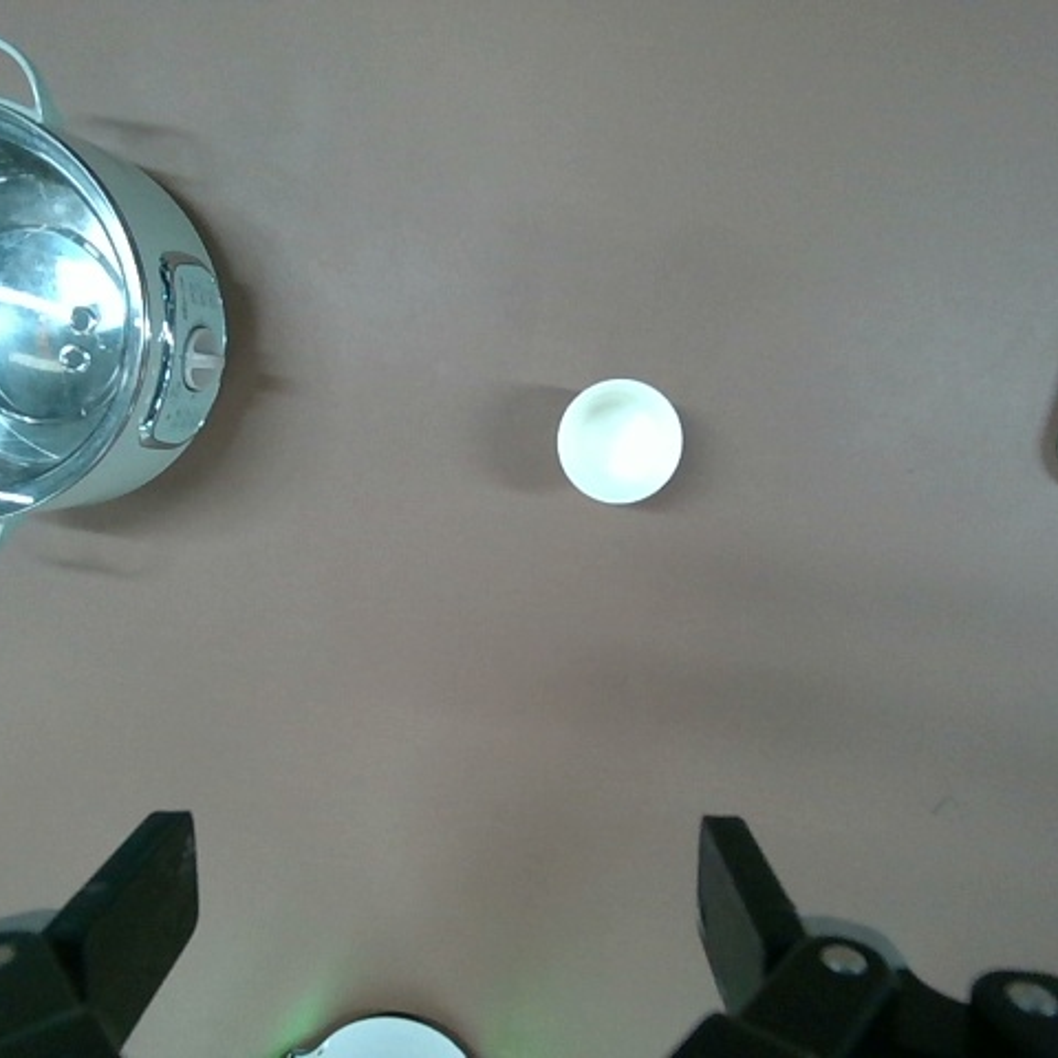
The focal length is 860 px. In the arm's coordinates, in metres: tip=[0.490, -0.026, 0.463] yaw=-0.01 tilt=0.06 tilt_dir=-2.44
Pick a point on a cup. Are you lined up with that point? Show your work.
Cup: pixel (618, 430)
Going straight down, the gripper lands at: (516, 542)
Error right in the image: about 0.069 m
Error up in the image: about 0.081 m
Image right, in the arm's axes = (cos(yaw), sin(yaw)) = (cos(-0.01), sin(-0.01)) = (1.000, -0.010)
Image up, in the arm's axes = (-sin(yaw), cos(yaw)) = (0.010, 1.000)
Move = error right * image right + error up * image up = 0.069 * (1.000, -0.010) + 0.081 * (0.010, 1.000) = (0.070, 0.080) m
New position = tip + move = (0.490, -0.026) + (0.070, 0.080) = (0.560, 0.054) m
Distance to move = sqrt(0.070^2 + 0.080^2) = 0.106 m
Lined up (within 0.02 m)? 0.106 >= 0.02, so no
